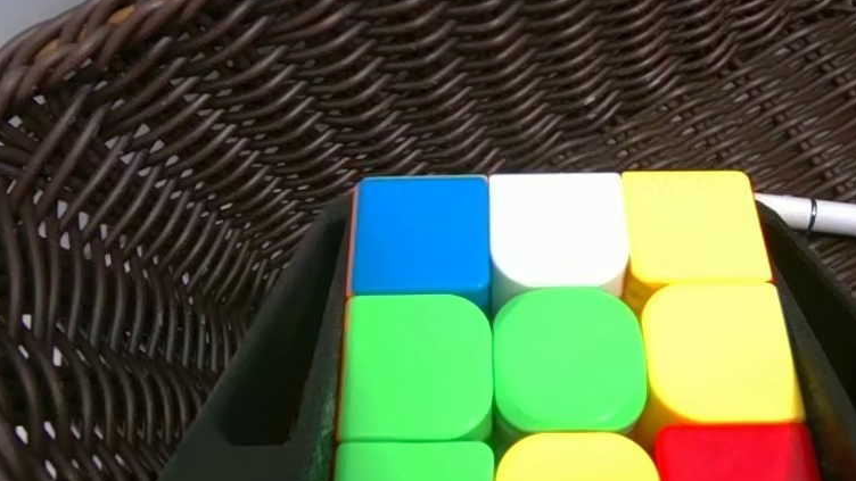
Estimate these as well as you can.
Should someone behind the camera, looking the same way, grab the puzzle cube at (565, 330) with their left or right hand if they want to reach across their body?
left
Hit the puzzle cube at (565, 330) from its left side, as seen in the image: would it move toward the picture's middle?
no
